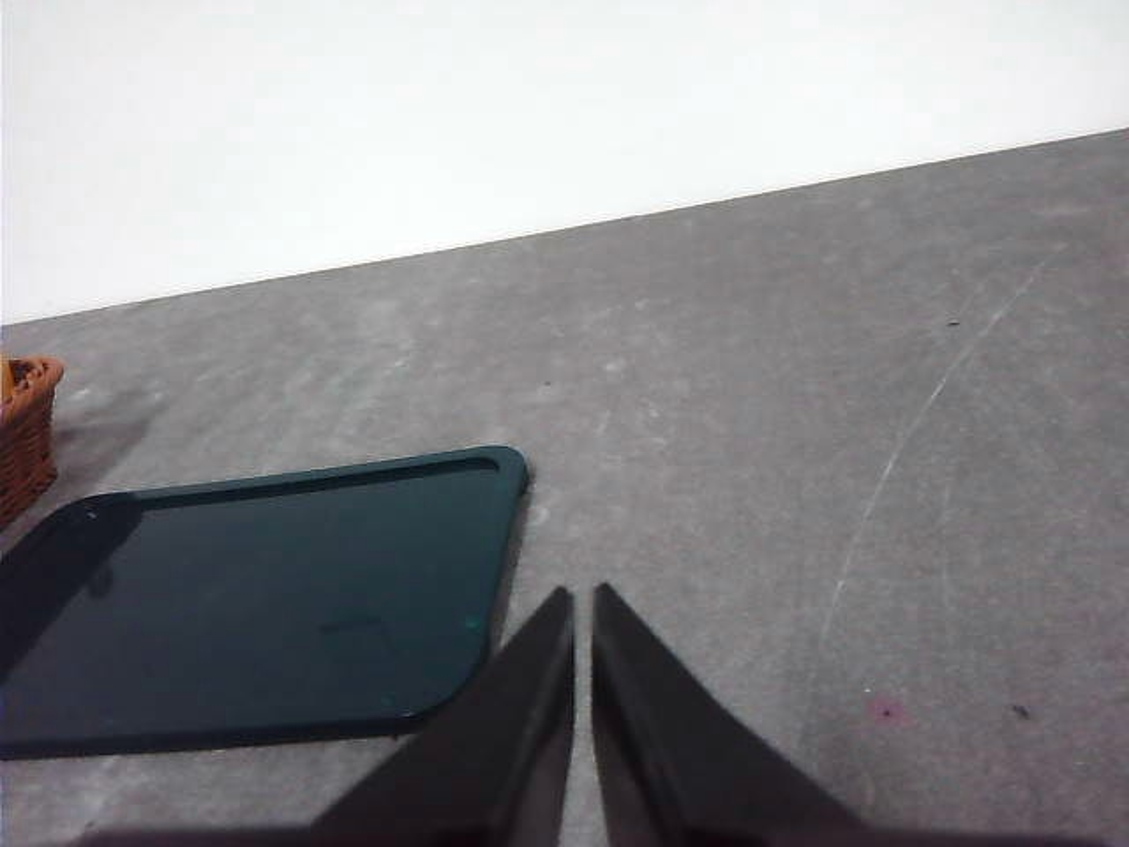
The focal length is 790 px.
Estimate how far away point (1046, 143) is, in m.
0.64
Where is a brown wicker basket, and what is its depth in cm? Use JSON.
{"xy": [29, 472], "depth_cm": 45.9}
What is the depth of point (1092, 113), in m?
0.63
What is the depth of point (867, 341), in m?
0.43
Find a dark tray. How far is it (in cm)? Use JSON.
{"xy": [314, 604], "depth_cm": 33.2}
